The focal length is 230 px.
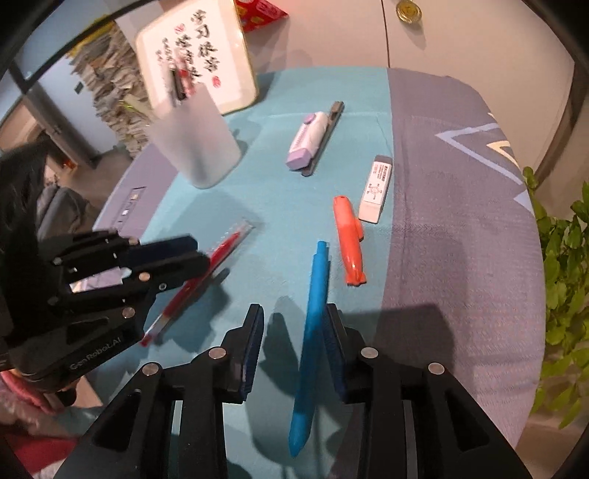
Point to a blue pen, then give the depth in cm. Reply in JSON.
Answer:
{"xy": [317, 302], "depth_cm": 13.5}

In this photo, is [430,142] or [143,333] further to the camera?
[430,142]

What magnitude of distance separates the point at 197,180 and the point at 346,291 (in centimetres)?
18.2

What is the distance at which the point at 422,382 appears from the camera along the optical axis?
0.06 meters

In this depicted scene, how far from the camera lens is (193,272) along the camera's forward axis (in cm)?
13.9

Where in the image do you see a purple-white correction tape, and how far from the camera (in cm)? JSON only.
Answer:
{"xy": [309, 140], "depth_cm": 18.7}

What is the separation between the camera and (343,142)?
7.99 inches

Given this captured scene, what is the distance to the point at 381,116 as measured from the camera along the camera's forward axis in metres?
0.21

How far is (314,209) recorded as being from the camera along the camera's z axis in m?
0.18

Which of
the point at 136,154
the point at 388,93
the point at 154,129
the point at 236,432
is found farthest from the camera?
the point at 136,154

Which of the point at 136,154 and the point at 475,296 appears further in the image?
the point at 136,154

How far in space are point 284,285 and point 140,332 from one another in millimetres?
98

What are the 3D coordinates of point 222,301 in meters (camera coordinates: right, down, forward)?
(-0.052, 0.037, 0.161)

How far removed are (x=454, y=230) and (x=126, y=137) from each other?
1.77m

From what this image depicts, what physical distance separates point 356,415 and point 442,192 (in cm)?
17.6

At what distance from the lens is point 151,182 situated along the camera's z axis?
271mm

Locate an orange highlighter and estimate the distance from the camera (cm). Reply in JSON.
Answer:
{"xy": [350, 243], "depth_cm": 14.6}

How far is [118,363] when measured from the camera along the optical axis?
0.16 meters

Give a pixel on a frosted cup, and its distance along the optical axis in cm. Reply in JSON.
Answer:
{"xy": [195, 144], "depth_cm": 17.8}

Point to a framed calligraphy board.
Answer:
(206,55)

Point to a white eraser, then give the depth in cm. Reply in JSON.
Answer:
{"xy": [377, 188], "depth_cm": 15.9}

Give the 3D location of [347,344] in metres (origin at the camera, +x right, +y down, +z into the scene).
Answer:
(0.022, 0.038, 0.085)

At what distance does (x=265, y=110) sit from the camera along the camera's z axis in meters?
0.27
